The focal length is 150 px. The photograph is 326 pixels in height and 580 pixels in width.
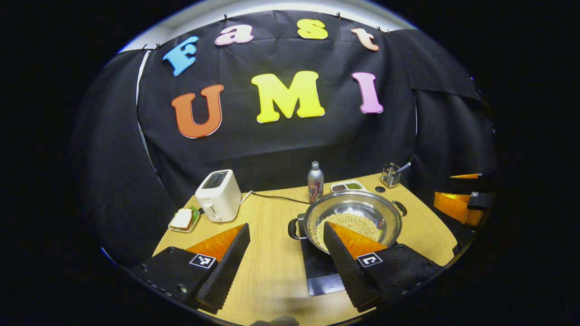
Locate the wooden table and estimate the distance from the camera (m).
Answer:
[267,271], 0.250 m

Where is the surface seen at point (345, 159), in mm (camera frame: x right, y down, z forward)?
(304, -38, 739)

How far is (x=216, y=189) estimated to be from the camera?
42.7 cm

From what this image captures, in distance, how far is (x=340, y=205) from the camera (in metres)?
0.389

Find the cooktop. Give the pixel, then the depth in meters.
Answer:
(319,271), 0.234 meters

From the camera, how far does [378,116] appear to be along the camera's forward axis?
668 mm

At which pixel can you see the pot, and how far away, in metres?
[362,210], 0.363 metres

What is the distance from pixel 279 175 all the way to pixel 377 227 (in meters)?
0.524

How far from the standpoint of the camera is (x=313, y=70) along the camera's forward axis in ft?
1.771

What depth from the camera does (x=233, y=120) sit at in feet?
1.938

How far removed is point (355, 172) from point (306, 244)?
2.001ft

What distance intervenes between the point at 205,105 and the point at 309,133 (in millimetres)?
521

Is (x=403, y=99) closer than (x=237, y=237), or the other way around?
(x=237, y=237)

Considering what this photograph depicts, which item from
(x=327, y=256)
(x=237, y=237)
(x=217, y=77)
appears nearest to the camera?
(x=237, y=237)

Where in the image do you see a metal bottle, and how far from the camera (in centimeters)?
(315,182), 47.8 centimeters

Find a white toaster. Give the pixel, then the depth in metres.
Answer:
[219,195], 0.409 metres

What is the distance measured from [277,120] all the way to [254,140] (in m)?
0.149

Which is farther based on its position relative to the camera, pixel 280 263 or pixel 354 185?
pixel 354 185

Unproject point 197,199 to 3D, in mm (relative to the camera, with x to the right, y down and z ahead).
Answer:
(-309, 128, 404)

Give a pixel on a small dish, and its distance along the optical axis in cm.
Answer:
(189, 230), 38.5 cm

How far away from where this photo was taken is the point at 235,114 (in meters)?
0.583

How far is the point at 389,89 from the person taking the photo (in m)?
0.606

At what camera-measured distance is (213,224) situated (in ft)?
1.427
